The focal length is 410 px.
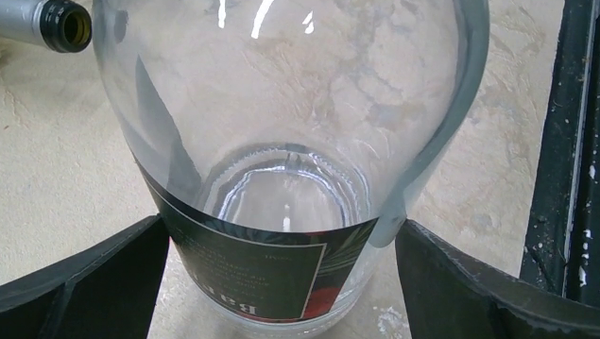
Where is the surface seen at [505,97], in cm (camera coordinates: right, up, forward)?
(13.7, 4.8, 27.0)

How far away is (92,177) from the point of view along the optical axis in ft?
0.752

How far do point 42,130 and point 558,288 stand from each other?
30.1 centimetres

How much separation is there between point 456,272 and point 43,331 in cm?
8.6

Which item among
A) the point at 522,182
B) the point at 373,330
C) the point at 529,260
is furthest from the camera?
the point at 522,182

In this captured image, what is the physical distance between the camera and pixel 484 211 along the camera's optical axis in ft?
0.729

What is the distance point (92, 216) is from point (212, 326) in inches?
3.50

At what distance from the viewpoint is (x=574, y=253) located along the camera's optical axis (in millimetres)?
209

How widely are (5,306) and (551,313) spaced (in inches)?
3.73

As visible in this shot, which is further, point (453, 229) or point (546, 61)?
point (546, 61)

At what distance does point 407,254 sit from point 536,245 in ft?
0.397

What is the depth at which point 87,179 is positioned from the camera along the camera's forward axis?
9.00 inches

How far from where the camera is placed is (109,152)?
0.785ft

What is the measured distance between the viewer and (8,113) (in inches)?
9.99

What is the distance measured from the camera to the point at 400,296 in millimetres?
196

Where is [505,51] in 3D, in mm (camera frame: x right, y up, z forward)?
(152, 87, 296)

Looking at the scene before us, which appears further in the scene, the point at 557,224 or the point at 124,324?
the point at 557,224

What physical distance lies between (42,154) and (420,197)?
0.220 meters

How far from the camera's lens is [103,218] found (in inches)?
8.48

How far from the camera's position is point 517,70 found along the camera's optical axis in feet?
0.934

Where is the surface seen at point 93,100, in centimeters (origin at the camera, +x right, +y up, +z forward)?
(-13.3, 4.5, 26.1)

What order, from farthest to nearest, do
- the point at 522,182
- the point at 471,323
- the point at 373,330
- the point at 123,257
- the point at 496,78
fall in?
the point at 496,78
the point at 522,182
the point at 373,330
the point at 123,257
the point at 471,323

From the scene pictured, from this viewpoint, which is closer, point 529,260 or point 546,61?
point 529,260
